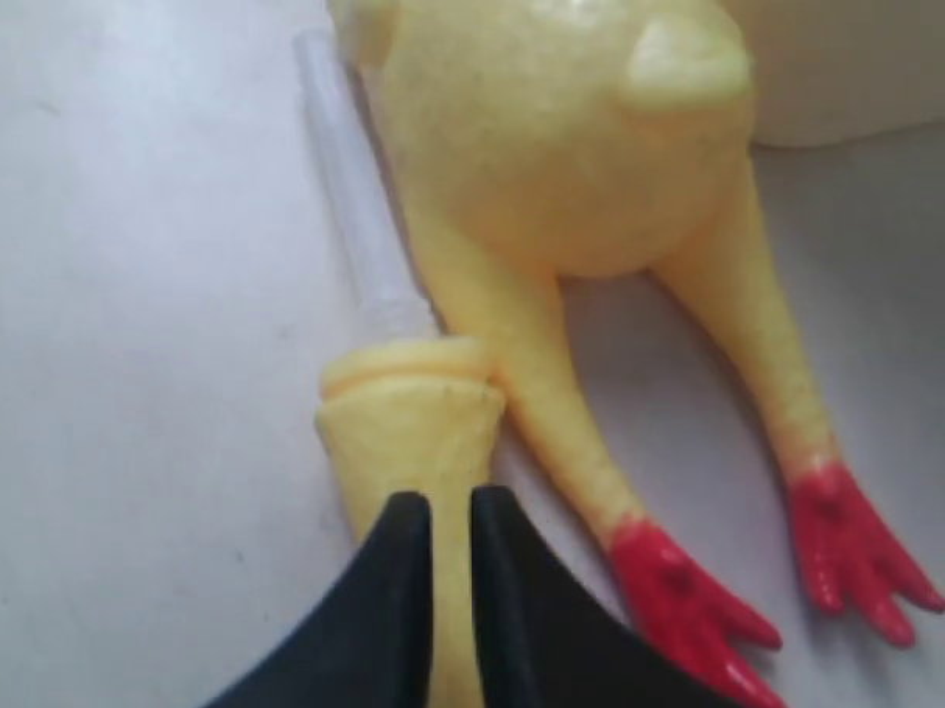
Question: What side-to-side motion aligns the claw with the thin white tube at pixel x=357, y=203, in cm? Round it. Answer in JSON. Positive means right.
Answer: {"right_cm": -2}

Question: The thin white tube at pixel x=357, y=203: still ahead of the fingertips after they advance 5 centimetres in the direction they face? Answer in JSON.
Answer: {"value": true}

